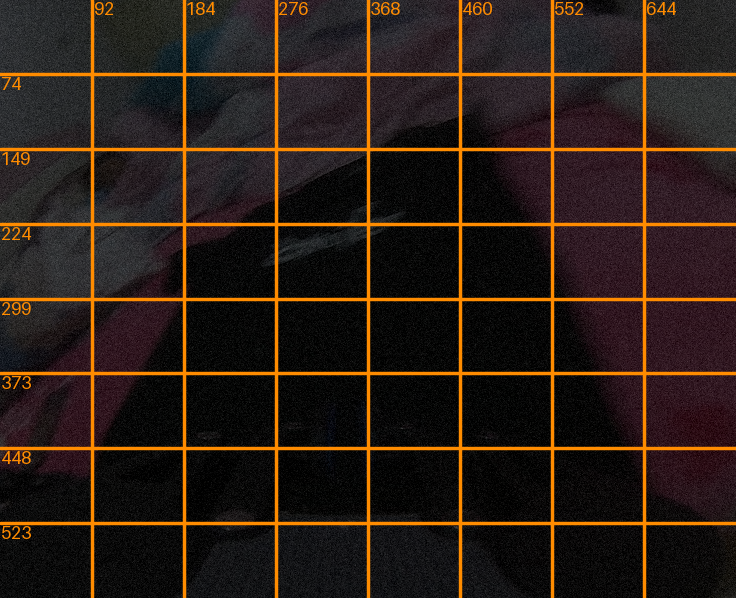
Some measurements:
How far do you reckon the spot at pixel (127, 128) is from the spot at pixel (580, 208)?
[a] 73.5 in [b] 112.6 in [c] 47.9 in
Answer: c
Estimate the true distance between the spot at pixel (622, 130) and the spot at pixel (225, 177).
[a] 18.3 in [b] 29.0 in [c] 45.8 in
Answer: b
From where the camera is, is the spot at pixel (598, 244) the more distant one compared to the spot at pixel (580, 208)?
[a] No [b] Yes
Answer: a
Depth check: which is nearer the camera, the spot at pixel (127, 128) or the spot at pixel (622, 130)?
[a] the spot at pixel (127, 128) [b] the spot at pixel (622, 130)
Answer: b
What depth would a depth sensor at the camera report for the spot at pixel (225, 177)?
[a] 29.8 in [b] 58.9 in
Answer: a
